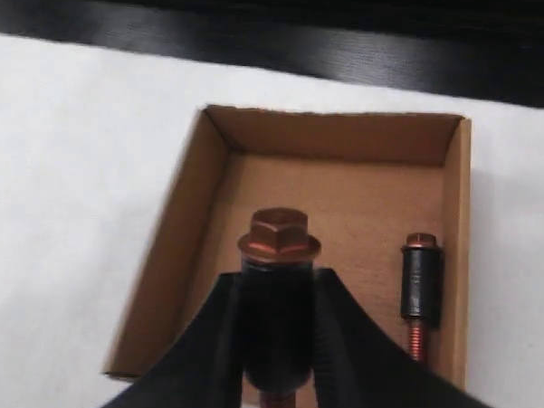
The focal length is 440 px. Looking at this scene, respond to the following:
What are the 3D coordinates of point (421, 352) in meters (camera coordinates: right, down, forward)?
(0.084, 0.084, 0.256)

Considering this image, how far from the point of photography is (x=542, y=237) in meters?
0.276

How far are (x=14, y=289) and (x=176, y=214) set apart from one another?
0.514ft

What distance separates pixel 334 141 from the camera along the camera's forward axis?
324 millimetres

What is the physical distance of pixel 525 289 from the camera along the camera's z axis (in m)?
0.263

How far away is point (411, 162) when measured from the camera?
323 millimetres

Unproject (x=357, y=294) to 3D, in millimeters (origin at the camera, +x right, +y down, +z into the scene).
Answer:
(55, 58, 286)

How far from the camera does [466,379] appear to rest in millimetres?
246

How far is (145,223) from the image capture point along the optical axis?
361mm

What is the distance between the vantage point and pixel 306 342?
0.111 m

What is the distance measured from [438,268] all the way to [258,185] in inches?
5.83

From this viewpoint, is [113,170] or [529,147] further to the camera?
[113,170]

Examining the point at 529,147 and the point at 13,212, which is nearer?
the point at 529,147

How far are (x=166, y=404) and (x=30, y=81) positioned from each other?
1.824 ft

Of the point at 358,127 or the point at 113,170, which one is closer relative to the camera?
the point at 358,127

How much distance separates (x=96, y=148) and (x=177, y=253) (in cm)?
18.2

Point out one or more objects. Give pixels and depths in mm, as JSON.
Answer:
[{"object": "open cardboard box", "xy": [167, 260], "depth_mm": 304}]

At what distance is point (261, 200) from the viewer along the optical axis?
1.125 feet
